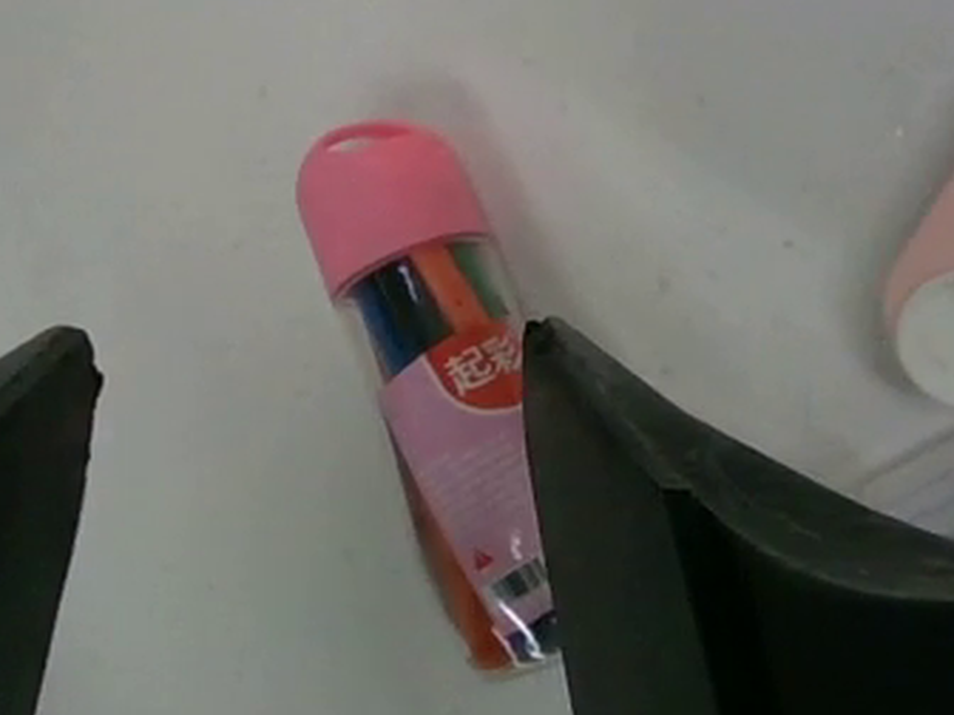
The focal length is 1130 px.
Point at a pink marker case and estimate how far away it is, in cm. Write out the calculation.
Location: (432, 435)
Endpoints: (358, 127), (556, 649)
Apparent size = sqrt((556 - 358)^2 + (649 - 127)^2) = 558 px
True size: about 12.7 cm
Distance = focal length * true size / apparent size = 1130 * 12.7 / 558 = 25.7 cm
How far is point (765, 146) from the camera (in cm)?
25.2
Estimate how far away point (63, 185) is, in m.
0.388
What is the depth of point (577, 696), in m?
0.120
